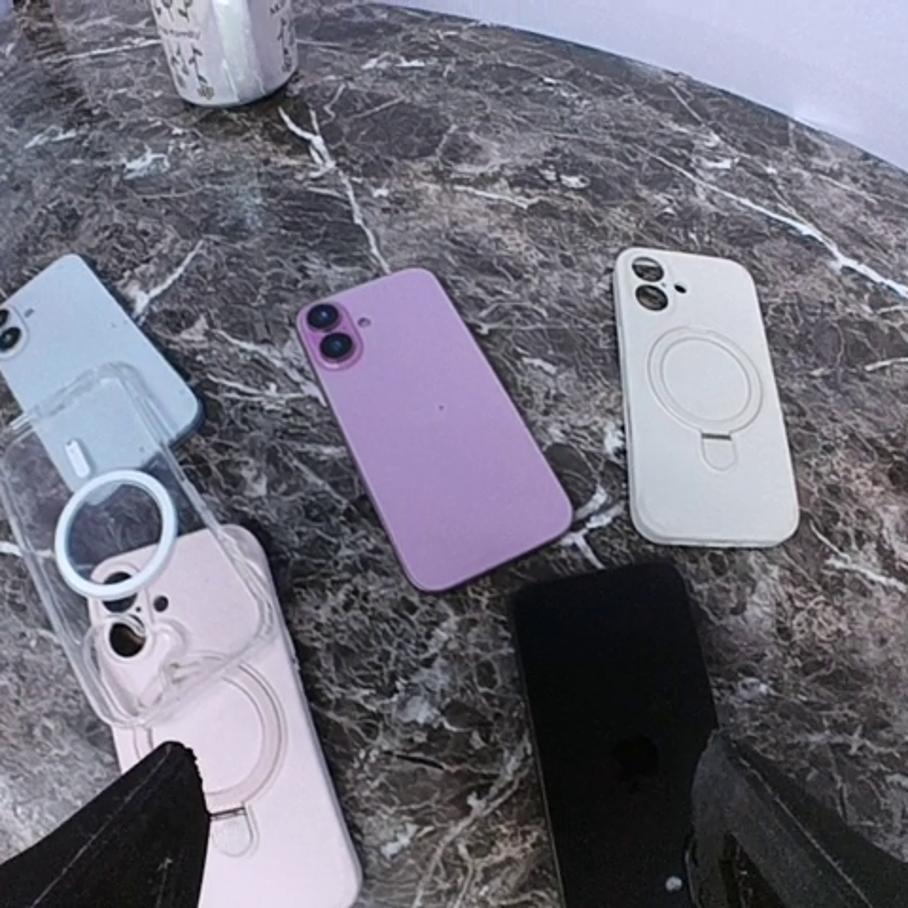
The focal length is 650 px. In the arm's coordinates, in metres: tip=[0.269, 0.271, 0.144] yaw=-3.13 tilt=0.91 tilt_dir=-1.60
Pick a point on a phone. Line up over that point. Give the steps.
Phone: pixel (464, 490)
Going straight down, the gripper lands at: (433, 768)
Error right in the picture ≈ 0.011 m
Error up in the picture ≈ 0.106 m
Picture right, in the arm's axes = (cos(yaw), sin(yaw)) = (cos(-3.13), sin(-3.13)) = (-1.000, -0.012)
Picture up, in the arm's axes = (-sin(yaw), cos(yaw)) = (0.012, -1.000)
Move = error right × picture right + error up × picture up = 0.011 × (-1.000, -0.012) + 0.106 × (0.012, -1.000) = (-0.010, -0.106) m
Goal = tip + move = (0.269, 0.271) + (-0.010, -0.106) = (0.259, 0.165) m
Distance to move = √((-0.010)² + (-0.106)²) = 0.106 m
Lined up before moving (within 0.02 m)? 0.106 ≥ 0.02, so no
